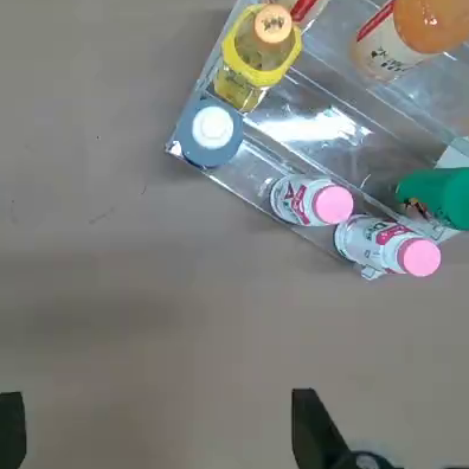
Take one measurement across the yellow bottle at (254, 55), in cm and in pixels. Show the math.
Actual size ≈ 5.9 cm
Edges: (226, 35), (283, 75)
Size in pixels = sqrt((283 - 226)^2 + (75 - 35)^2) = 70 px
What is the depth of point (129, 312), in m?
0.682
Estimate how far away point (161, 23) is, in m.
0.633
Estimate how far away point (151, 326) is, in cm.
68.4
